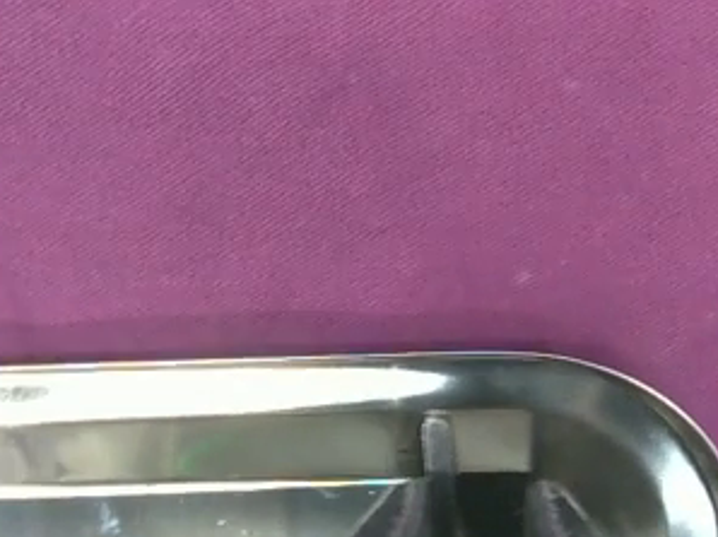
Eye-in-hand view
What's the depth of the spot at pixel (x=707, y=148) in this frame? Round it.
0.14m
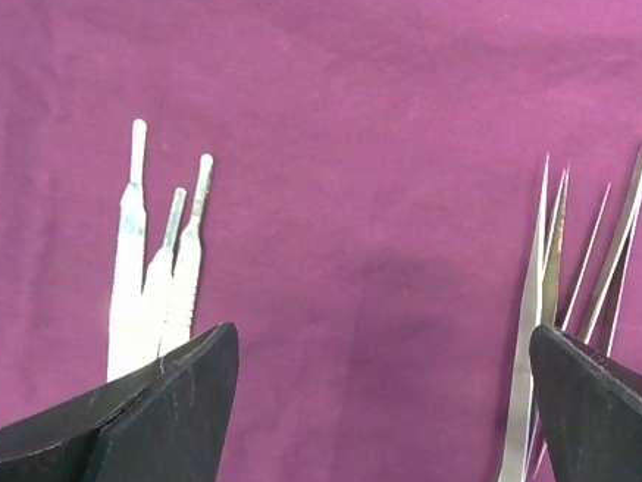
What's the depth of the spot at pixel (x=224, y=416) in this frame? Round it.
0.14m
